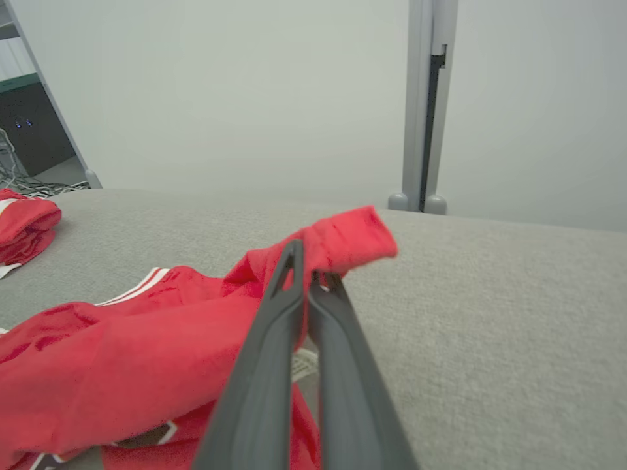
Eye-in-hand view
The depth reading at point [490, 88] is 47.7 cm.
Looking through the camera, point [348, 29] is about 50.3 cm away.
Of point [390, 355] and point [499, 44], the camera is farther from point [499, 44].
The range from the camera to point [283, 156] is 67.9 cm.
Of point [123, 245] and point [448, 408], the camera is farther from point [123, 245].
